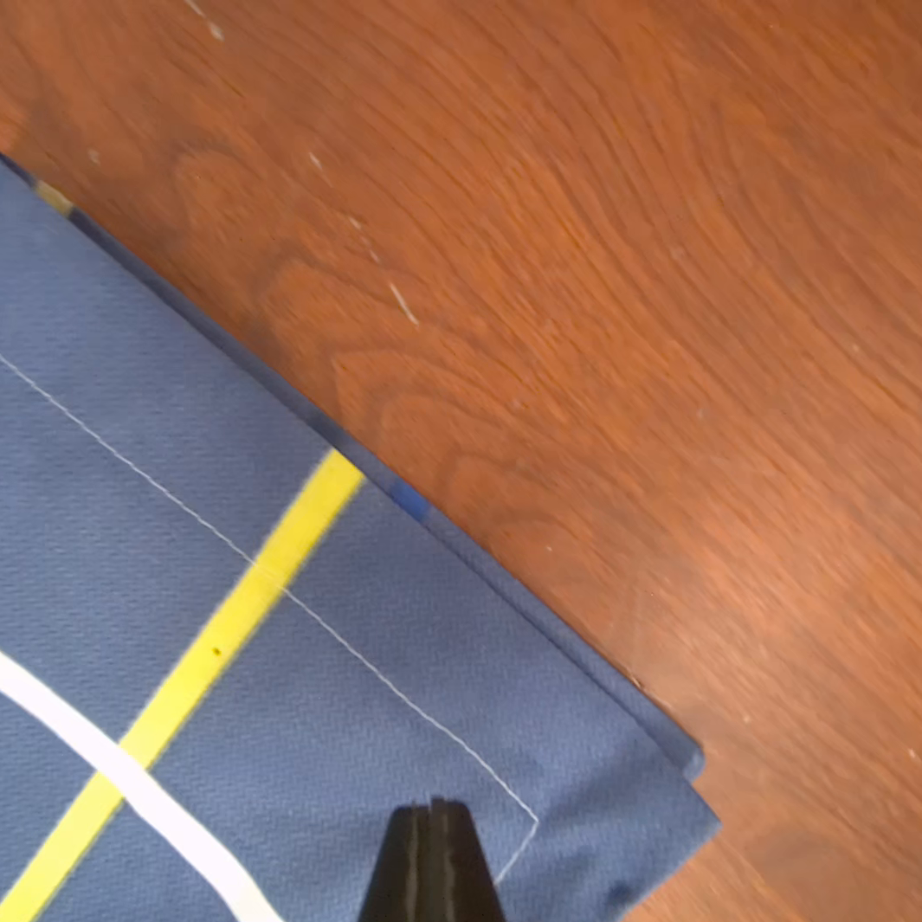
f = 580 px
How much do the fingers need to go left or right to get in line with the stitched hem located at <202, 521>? Left 5.8cm.
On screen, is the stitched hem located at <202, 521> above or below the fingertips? Above.
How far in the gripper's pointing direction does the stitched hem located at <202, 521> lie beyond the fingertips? 6.2cm.
